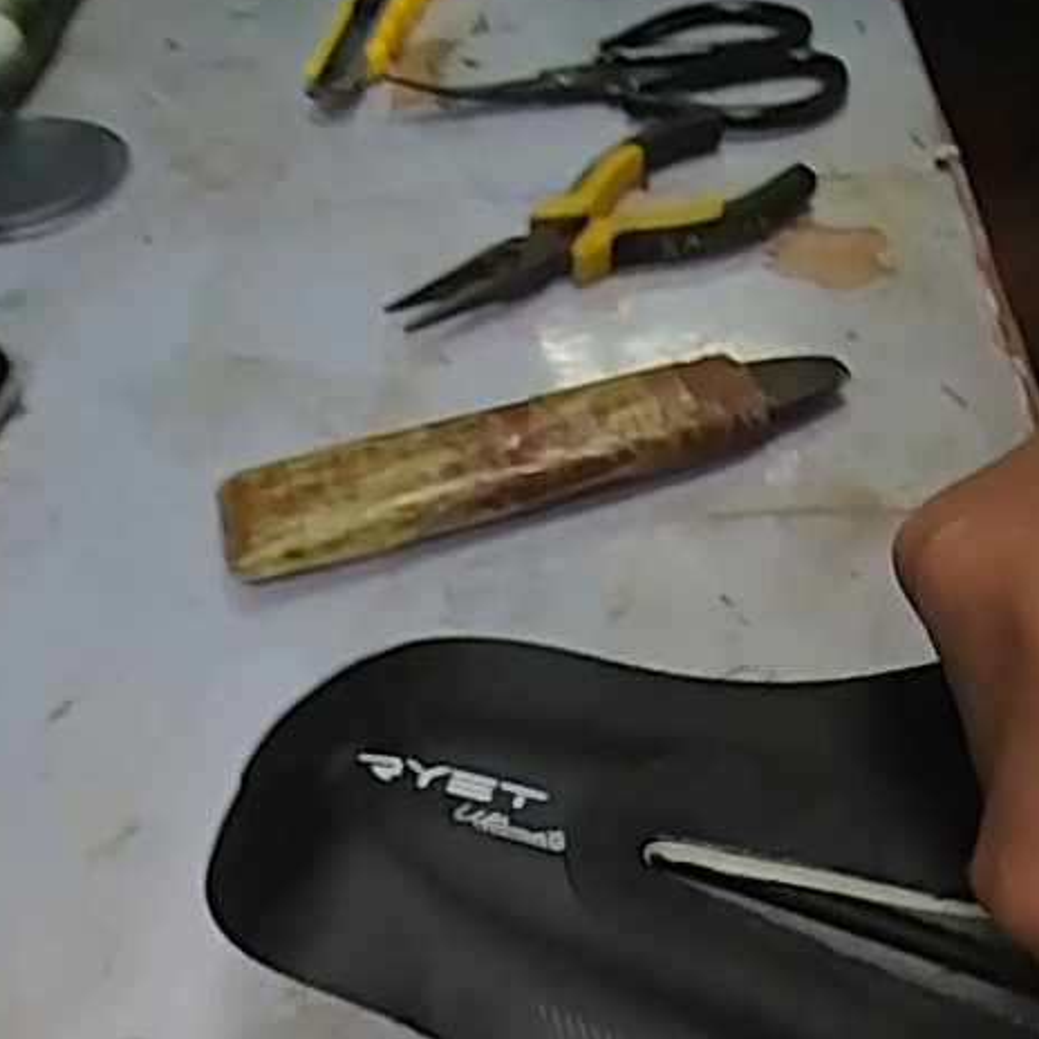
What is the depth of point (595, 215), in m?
0.437
